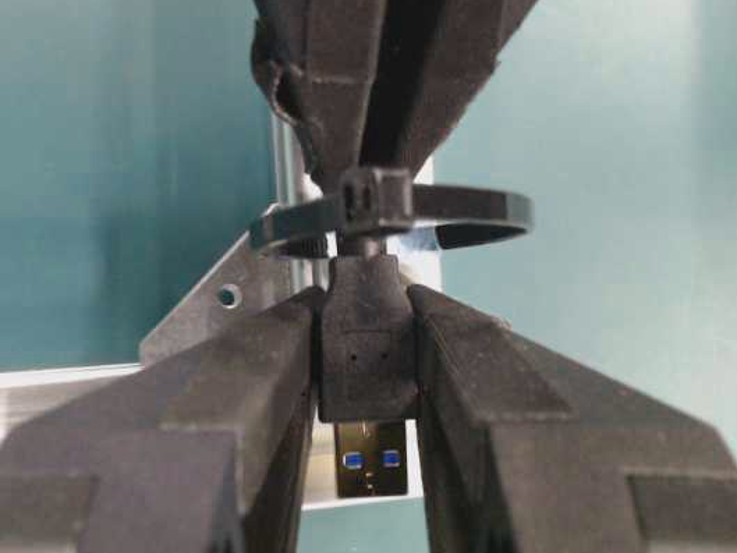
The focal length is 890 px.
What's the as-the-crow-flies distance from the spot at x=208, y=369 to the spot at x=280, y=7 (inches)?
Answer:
Estimated: 1.6 in.
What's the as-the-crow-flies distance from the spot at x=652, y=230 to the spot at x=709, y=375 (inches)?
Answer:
Estimated: 1.5 in.
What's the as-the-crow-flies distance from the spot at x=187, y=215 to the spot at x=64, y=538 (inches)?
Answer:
Estimated: 5.2 in.
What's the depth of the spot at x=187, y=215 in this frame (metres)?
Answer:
0.193 m from the camera.
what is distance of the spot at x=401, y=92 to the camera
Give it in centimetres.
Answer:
The camera is 11.3 cm from the spot at x=401, y=92.
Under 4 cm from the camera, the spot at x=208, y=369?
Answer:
no
